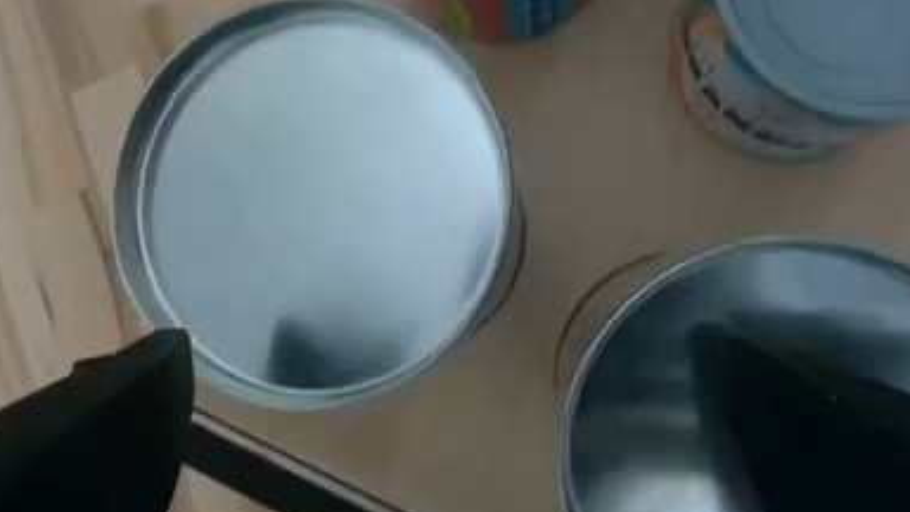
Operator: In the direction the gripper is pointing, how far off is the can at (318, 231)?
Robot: Still 29 millimeters.
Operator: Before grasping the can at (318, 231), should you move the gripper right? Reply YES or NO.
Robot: NO
